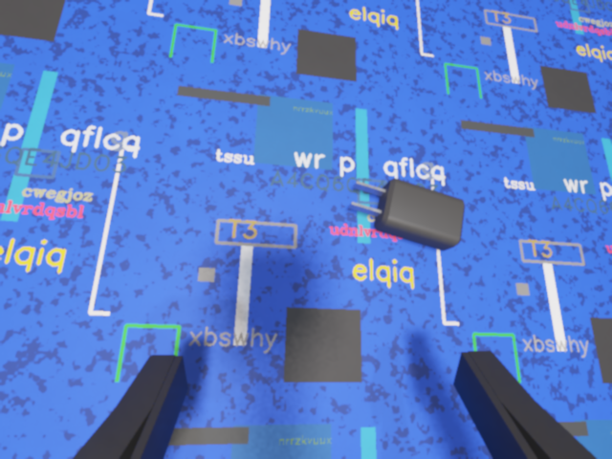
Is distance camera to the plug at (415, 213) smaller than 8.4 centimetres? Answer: No
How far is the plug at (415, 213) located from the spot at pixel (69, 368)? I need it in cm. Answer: 18.0 centimetres
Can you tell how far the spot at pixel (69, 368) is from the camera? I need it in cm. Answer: 15.1 centimetres
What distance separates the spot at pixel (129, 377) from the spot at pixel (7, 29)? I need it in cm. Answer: 20.4 centimetres
